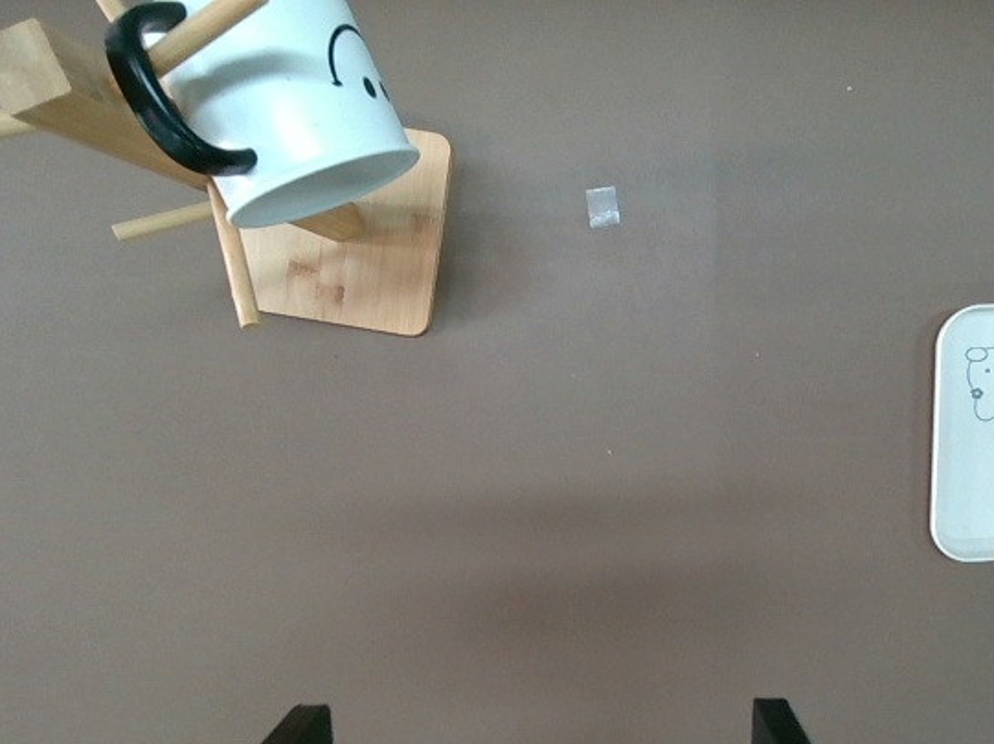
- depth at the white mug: 29.4 cm
